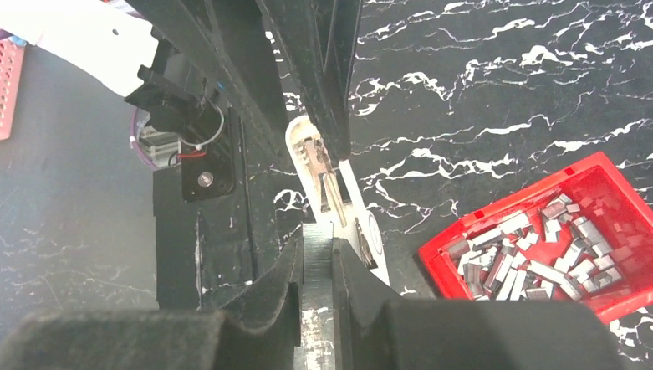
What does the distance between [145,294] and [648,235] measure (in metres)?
0.51

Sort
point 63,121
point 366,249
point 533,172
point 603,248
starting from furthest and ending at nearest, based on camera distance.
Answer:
point 63,121, point 533,172, point 603,248, point 366,249

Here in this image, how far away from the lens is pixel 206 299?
1.364 ft

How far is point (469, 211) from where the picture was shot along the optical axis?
39.8 centimetres

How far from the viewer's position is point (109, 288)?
0.44 m

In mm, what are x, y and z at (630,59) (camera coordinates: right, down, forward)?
(360, -149, 427)

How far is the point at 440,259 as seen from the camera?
0.34 m

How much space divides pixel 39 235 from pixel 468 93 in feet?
1.94

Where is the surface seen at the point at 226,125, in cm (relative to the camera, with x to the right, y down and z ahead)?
(-13.4, -8.0, 48.5)

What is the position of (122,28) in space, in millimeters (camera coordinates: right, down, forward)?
(-188, -144, 331)

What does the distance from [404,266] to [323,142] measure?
0.27 m

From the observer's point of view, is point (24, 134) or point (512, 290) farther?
point (24, 134)

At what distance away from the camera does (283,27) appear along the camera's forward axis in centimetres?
12.2

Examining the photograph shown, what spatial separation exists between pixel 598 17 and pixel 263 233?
0.49 m

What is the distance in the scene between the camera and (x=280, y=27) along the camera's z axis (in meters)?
0.12

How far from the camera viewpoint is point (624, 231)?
32.7 centimetres

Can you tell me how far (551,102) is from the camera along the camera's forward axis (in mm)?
425

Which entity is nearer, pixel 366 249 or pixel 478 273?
pixel 366 249

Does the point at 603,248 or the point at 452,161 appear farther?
the point at 452,161

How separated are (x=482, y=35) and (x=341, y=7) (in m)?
0.40

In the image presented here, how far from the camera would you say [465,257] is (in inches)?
14.50

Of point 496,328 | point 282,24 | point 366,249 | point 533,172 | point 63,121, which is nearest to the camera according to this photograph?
point 496,328

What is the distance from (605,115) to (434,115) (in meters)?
0.19
